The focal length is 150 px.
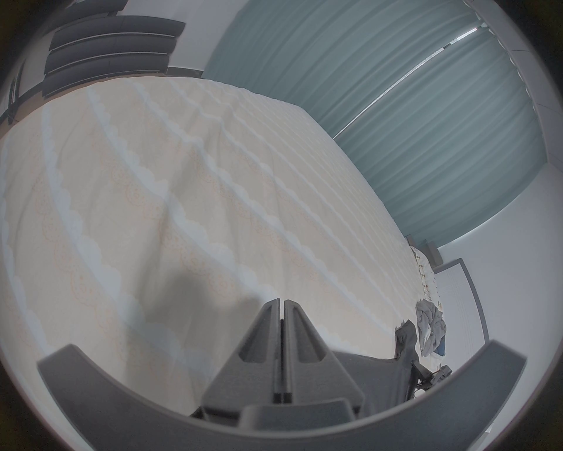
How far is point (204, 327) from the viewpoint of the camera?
0.293 feet

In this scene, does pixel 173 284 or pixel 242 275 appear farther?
pixel 242 275

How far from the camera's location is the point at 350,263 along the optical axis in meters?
0.26

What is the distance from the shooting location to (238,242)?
0.464ft

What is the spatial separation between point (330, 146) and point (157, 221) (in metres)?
0.82

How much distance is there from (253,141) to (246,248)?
203 millimetres

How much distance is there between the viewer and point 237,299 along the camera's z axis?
11.5 cm

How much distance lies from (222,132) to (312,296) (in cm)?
26.6

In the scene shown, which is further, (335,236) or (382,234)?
(382,234)

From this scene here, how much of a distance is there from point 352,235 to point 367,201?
395 millimetres

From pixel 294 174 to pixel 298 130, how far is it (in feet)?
1.04

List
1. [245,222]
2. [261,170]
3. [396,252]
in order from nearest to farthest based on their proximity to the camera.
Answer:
[245,222]
[261,170]
[396,252]

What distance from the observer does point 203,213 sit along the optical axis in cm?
13.2

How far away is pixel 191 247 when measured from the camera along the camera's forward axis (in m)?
0.11

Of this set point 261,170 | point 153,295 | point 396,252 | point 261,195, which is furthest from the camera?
point 396,252

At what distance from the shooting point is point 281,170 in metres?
0.26

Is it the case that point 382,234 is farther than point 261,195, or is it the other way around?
point 382,234

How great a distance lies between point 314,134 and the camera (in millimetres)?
632

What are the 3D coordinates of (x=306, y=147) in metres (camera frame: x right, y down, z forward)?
(0.078, -0.236, 0.428)

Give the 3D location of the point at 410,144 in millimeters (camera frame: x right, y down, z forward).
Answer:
(1129, -703, 963)

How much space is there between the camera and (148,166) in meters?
0.12

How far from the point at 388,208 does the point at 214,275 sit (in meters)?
1.73

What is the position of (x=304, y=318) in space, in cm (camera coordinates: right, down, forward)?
(1.2, 4.8, 7.1)
